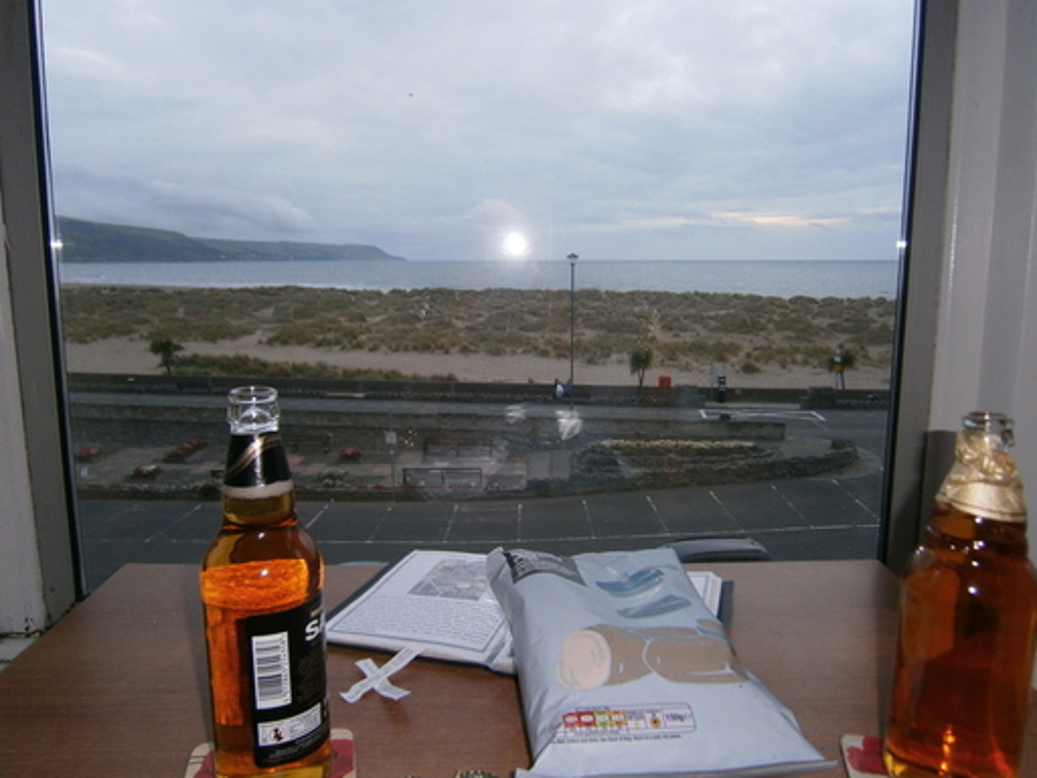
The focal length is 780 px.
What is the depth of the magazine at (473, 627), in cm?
69.3
